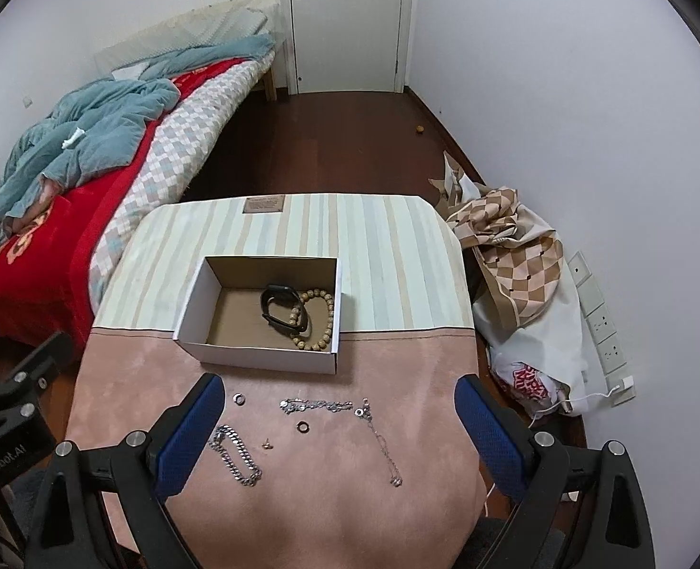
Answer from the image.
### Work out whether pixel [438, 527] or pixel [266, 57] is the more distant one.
Pixel [266, 57]

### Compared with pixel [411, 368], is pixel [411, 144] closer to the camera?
No

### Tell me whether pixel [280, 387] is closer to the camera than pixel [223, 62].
Yes

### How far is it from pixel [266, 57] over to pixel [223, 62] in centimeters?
~28.0cm

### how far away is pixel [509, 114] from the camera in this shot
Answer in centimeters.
~89.6cm

